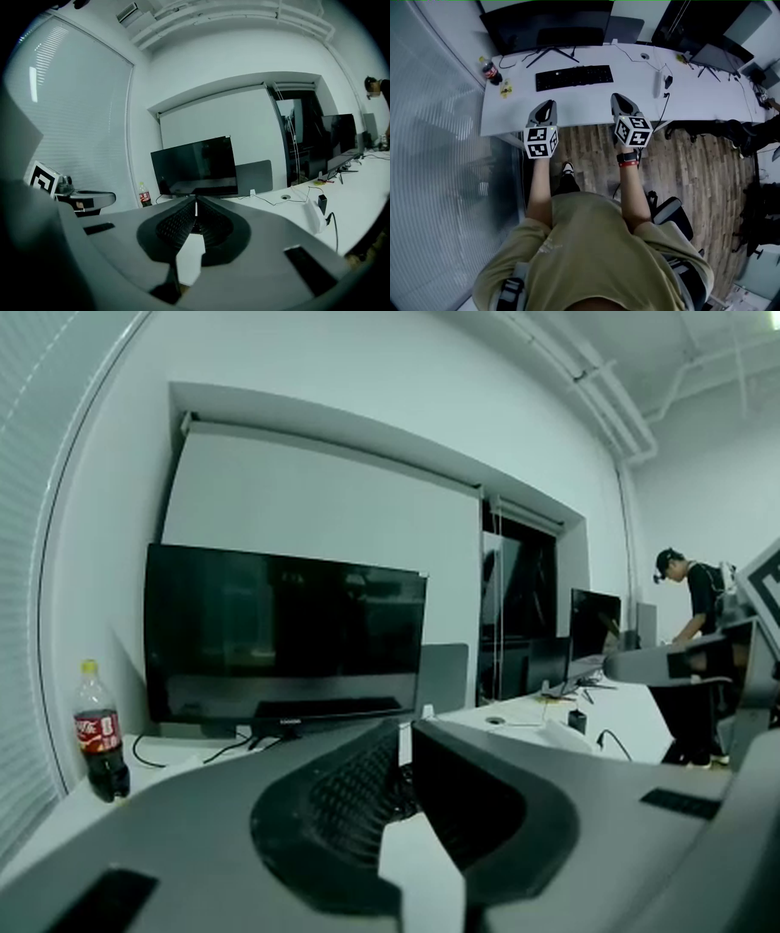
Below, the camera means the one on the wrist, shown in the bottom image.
Camera distance of the monitor at (282,634)?
Options: 10.0in | 20.8in
=> 20.8in
Please identify which of point (471,552) and point (216,557) is nearest the camera.
Options: point (471,552) | point (216,557)
=> point (216,557)
i need the depth for point (415,584)
Options: 24.6in | 13.2in | 7.1in
=> 24.6in
Determine whether point (413,461) is positioned farther from the camera than point (598,409).
Options: No | Yes
=> No
